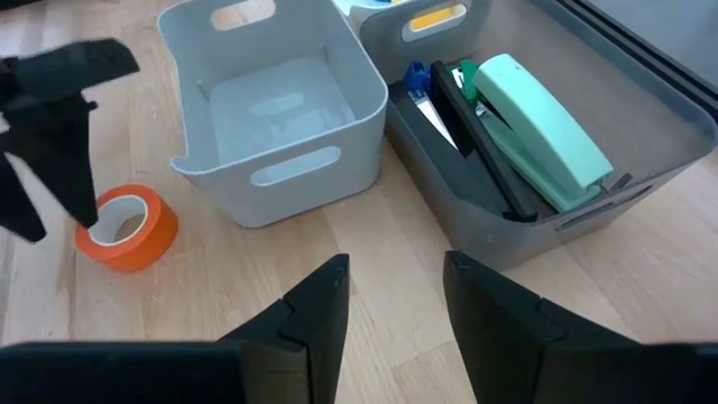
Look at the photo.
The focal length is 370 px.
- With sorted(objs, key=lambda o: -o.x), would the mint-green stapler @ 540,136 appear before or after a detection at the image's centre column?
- Before
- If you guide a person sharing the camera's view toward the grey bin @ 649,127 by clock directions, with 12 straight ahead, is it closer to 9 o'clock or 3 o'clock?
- 3 o'clock
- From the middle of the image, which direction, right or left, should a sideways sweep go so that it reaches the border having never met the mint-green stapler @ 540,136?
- Left
